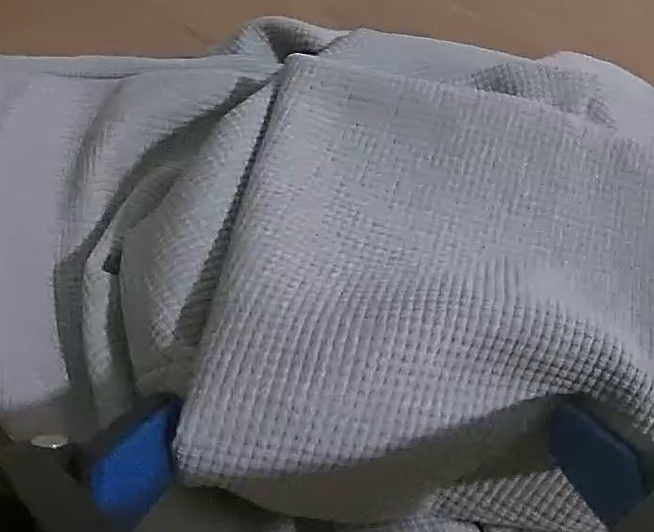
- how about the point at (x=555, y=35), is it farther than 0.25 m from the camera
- yep
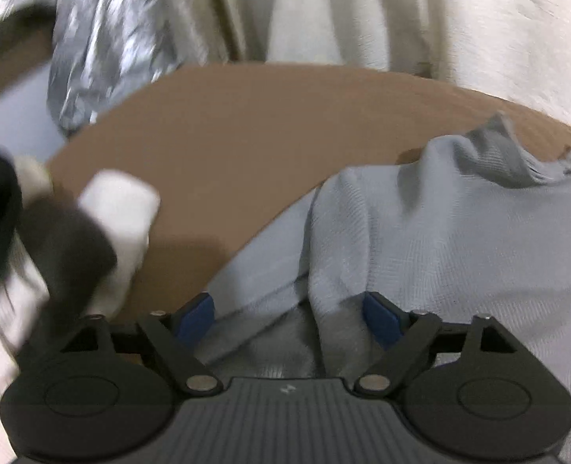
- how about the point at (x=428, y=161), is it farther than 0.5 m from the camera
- nope
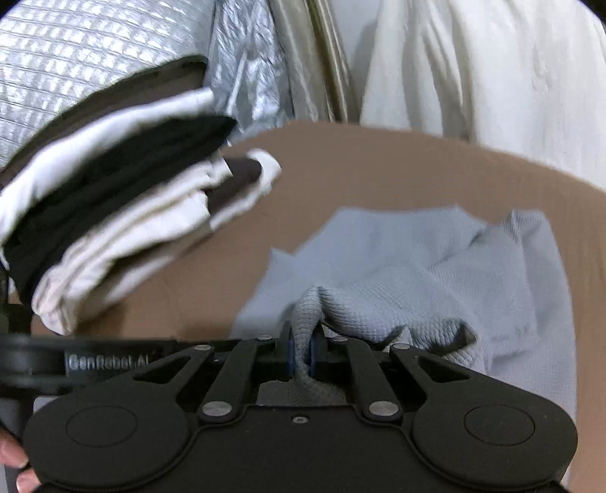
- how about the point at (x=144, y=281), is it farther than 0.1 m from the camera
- yep
